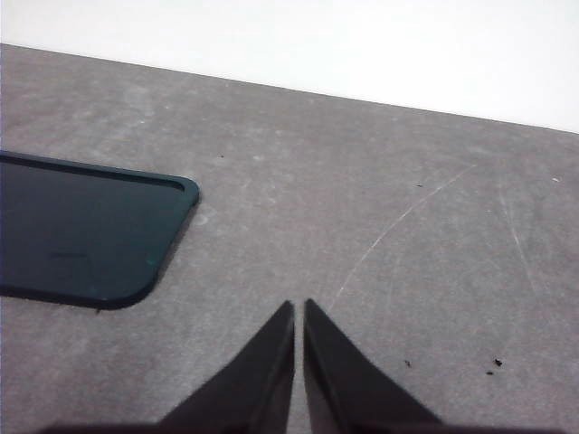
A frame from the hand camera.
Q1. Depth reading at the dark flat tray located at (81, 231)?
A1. Roughly 310 millimetres from the viewpoint.

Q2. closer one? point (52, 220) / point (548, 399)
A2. point (548, 399)

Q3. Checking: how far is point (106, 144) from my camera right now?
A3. About 433 millimetres.

